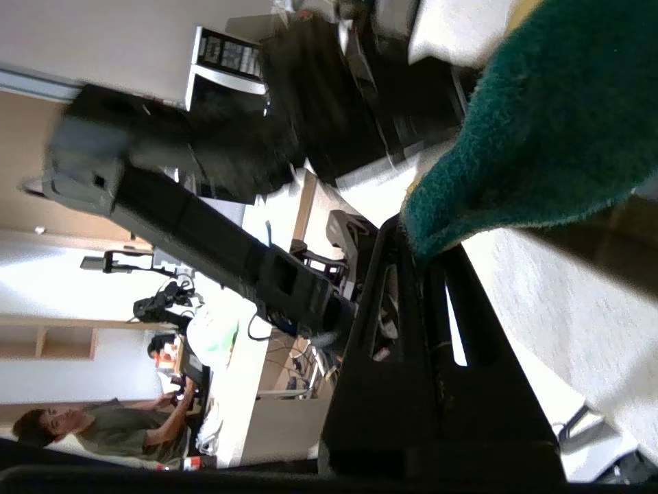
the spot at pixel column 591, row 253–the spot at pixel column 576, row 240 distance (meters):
0.021
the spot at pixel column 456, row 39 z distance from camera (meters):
0.559
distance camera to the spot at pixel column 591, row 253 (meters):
0.360
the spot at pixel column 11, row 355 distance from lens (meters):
4.493
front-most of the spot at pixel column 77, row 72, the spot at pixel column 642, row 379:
spot at pixel column 642, row 379
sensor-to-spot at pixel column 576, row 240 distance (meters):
0.377
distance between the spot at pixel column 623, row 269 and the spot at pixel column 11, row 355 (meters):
5.352
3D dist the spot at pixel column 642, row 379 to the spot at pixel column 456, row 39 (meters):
0.454
